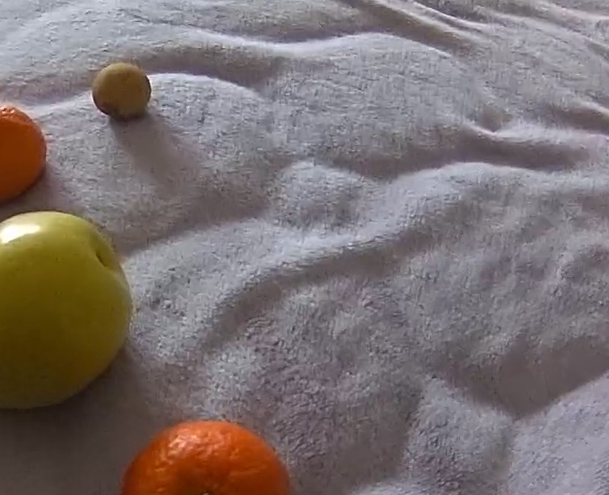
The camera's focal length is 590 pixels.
In this image, the depth of the point at (138, 487) is roughly 0.125 meters.
In this image, the depth of the point at (49, 331) is roughly 0.160 meters.
In this image, the depth of the point at (471, 53) is roughly 0.336 meters.
In this image, the depth of the point at (237, 33) is roughly 0.329 meters.
